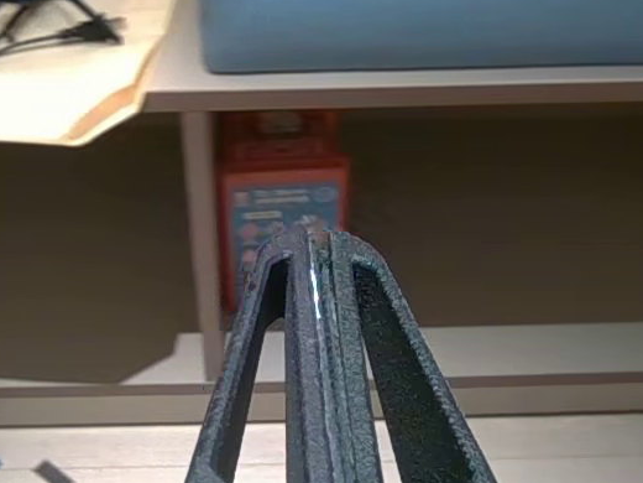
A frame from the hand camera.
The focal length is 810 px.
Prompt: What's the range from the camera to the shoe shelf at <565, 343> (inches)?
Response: 35.8 inches

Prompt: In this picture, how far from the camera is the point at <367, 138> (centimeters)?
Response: 117.9 centimeters

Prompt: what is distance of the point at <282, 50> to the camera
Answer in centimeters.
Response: 62.1 centimeters

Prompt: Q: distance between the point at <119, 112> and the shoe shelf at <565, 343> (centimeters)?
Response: 56.5 centimeters

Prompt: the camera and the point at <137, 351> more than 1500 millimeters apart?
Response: no

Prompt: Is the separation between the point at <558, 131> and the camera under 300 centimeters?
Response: yes

